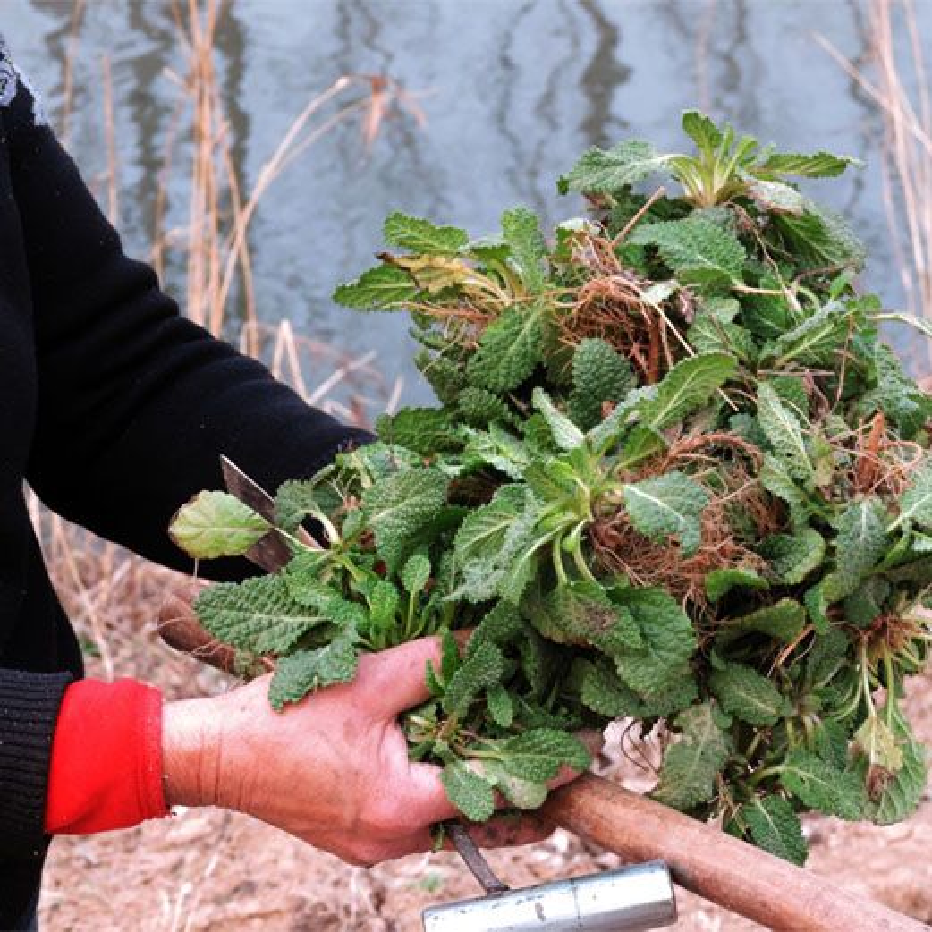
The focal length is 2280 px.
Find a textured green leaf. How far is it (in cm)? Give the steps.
Location: (256, 614)
Endpoints: (195, 605), (322, 623)
Span in pixels = √((322 - 195)² + (623 - 605)²) = 128 px
Real span ≈ 6.2 cm
Distance = focal length · real span / span in pixels = 2280 · 6.2 / 128 = 110.4 cm
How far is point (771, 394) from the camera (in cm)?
106.1
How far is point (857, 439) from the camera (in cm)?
107.5
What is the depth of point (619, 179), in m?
1.150
